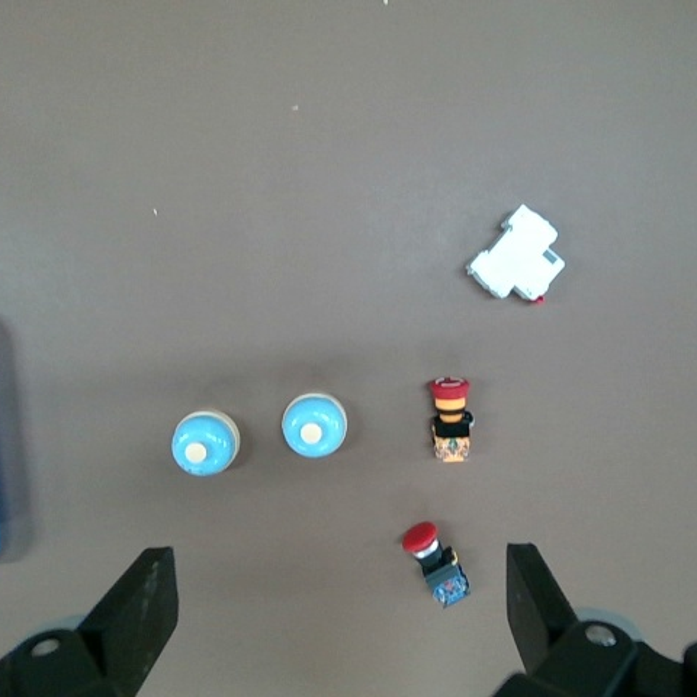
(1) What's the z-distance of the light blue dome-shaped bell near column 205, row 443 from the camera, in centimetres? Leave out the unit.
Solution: 52.1
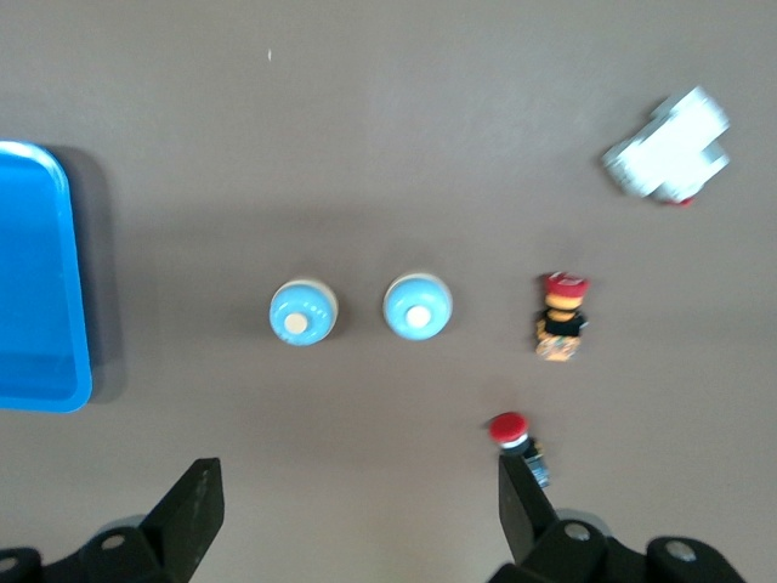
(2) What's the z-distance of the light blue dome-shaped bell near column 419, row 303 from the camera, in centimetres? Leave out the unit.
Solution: 41.5
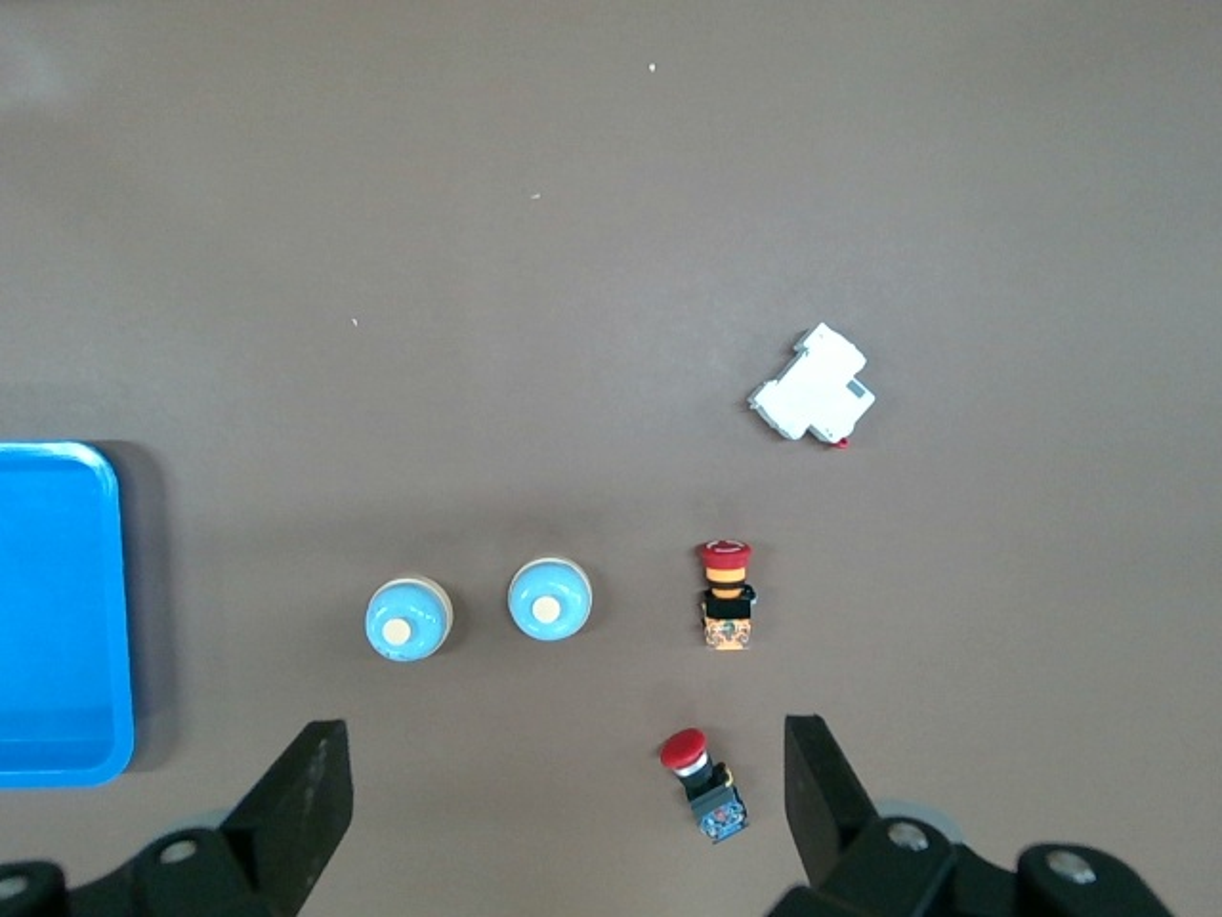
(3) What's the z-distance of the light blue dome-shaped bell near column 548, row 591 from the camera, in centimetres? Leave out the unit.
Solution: 53.4
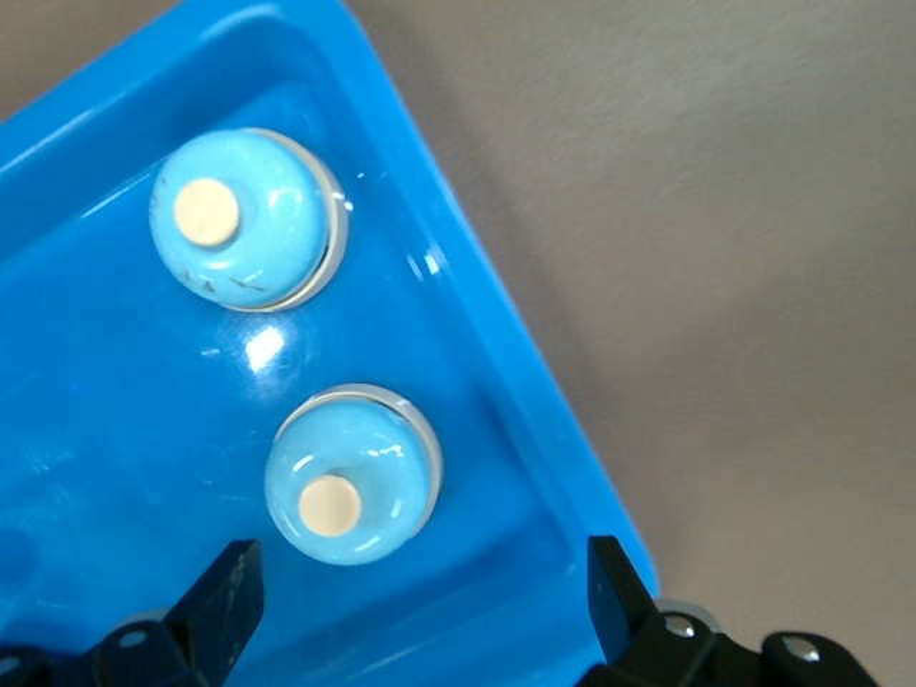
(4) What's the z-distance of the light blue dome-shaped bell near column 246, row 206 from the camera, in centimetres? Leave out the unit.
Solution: 17.0
